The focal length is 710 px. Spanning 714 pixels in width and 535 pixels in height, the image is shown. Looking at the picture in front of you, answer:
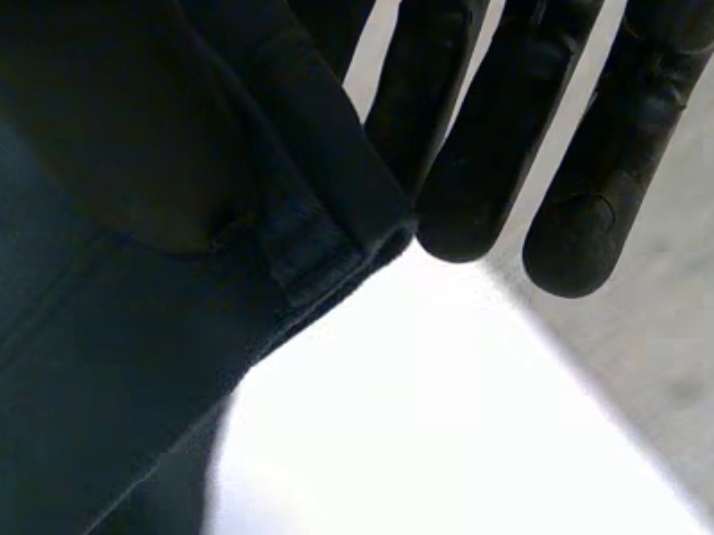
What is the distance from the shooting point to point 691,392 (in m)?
0.658

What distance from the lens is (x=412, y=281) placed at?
67.9 cm

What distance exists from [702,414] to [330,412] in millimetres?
389

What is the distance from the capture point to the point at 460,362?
2.035 ft

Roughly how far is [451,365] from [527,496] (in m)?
0.126

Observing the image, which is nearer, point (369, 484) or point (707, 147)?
point (369, 484)

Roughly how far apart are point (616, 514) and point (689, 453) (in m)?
0.123

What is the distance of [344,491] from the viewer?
420mm

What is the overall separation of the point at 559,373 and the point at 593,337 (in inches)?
2.01

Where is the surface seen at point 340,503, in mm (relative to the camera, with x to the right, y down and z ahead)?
(-9, 138, 411)

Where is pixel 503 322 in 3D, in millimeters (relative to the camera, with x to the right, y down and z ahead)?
(153, 58, 736)

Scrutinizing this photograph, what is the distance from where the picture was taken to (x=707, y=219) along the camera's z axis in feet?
2.113

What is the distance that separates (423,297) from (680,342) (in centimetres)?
24.6

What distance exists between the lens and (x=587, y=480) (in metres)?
0.602

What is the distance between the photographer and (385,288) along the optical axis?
638 mm

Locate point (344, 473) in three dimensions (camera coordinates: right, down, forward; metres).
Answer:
(-0.008, 0.126, 0.431)

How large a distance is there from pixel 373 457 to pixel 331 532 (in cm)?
7.4

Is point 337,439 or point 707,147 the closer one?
point 337,439

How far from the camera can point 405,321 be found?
2.021ft

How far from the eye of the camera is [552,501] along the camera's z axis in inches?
21.37
